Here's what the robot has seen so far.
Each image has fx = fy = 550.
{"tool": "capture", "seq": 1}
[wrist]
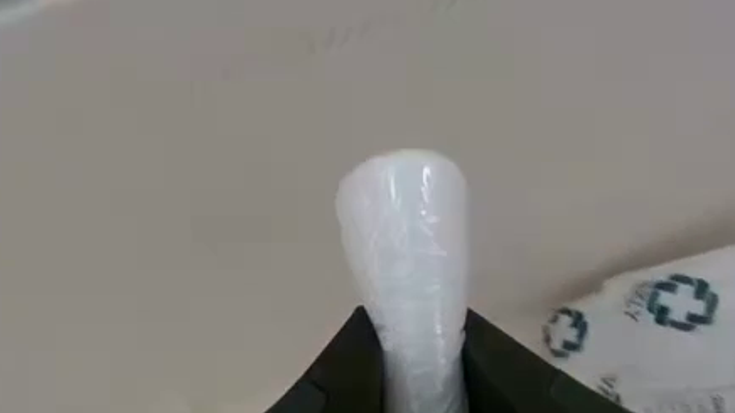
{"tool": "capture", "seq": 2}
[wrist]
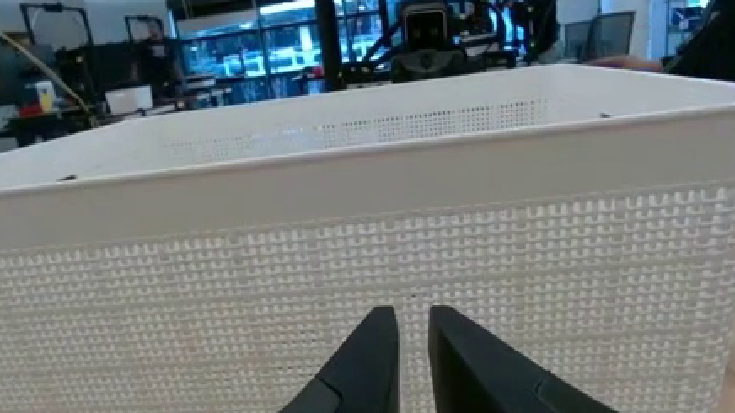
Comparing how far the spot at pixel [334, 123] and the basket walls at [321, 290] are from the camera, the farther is the spot at pixel [334, 123].
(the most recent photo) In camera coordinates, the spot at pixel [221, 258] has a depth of 18.7 cm.
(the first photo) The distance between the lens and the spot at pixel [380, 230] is 9.9 cm.
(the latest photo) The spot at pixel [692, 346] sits 19.1 cm from the camera.
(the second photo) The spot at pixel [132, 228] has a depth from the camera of 18.6 cm.
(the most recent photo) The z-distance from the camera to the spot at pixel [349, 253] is 18.2 cm.
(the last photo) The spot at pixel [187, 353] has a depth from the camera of 20.2 cm.
